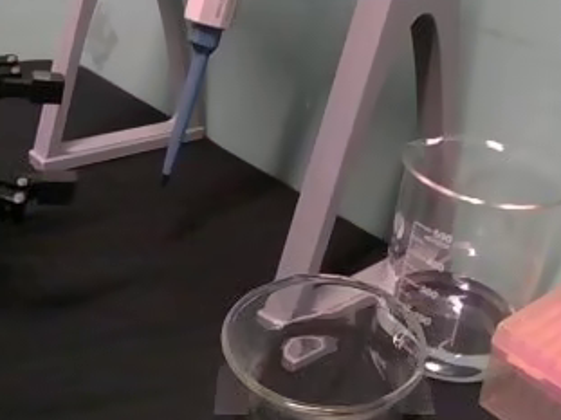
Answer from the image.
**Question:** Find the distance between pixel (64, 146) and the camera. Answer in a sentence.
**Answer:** The depth is 59.6 centimetres.

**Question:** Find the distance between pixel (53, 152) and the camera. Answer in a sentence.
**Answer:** The depth is 57.6 centimetres.

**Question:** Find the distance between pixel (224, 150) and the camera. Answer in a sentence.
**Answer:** The depth is 66.4 centimetres.

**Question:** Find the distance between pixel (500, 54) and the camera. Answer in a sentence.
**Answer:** The depth is 43.6 centimetres.

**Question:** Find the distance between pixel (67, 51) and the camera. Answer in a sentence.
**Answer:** The depth is 55.5 centimetres.

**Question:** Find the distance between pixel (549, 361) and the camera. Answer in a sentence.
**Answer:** The depth is 35.6 centimetres.

